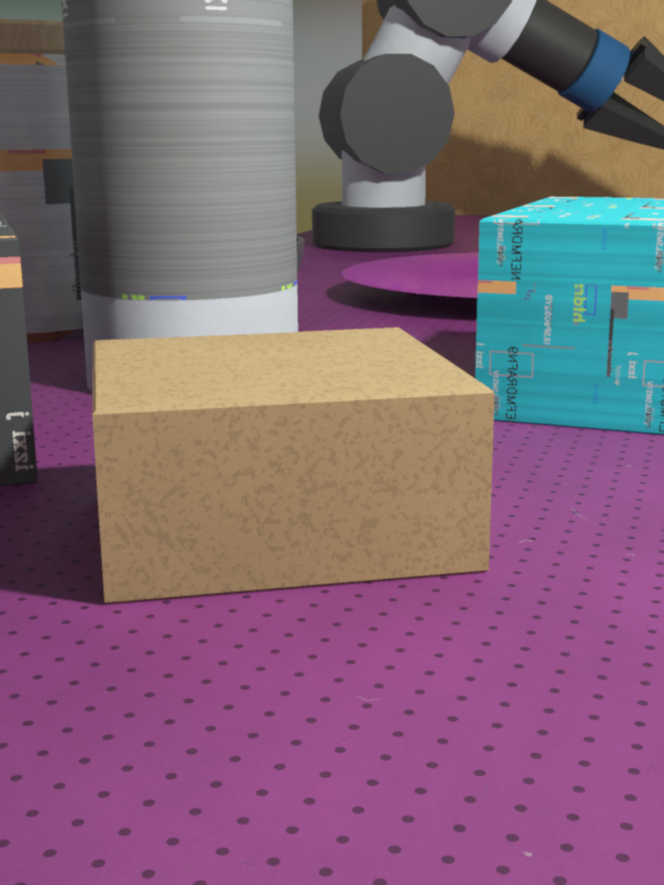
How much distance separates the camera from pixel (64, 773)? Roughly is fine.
Roughly 19 centimeters
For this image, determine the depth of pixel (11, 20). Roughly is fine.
Roughly 52 centimeters
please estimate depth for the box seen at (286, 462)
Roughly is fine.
Roughly 25 centimeters
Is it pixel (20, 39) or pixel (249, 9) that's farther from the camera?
Pixel (20, 39)
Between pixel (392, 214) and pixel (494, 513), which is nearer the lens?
Pixel (494, 513)
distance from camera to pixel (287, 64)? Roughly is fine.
Roughly 43 centimeters
